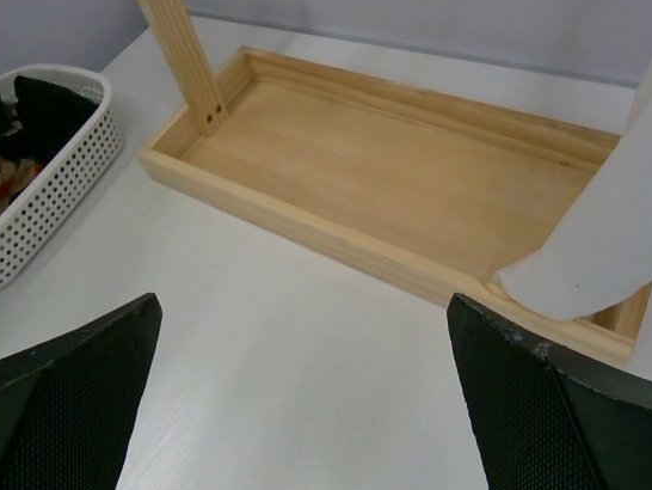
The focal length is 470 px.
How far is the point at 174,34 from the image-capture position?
0.534 m

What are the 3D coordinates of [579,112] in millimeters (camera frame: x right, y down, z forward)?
(314, -163, 580)

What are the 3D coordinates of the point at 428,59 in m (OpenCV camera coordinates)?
(0.149, -0.272, 0.684)

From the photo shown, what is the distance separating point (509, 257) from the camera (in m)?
0.480

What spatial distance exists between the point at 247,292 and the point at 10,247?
0.290 meters

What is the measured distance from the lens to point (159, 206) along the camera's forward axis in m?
0.599

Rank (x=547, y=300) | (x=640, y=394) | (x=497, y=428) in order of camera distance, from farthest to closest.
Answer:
1. (x=547, y=300)
2. (x=497, y=428)
3. (x=640, y=394)

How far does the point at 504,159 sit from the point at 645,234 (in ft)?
1.069

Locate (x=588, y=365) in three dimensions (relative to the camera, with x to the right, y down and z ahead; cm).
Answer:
(5.2, 2.4, 9.4)

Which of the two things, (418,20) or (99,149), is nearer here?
(99,149)

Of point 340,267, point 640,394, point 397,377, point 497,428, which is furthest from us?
point 340,267

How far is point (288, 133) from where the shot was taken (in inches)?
24.85

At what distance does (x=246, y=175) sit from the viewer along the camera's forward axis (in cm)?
60.1

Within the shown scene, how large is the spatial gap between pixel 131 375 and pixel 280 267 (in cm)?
39.5

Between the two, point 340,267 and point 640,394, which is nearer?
point 640,394

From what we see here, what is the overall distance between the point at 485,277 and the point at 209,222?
32.4 centimetres

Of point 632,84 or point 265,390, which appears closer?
point 265,390

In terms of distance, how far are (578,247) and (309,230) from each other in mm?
264

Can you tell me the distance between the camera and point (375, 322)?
467mm

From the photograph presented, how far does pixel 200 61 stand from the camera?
58.4 centimetres

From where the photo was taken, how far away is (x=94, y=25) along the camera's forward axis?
841 millimetres

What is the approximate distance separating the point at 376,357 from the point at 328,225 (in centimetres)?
13.9

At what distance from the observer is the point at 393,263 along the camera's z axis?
0.451 metres
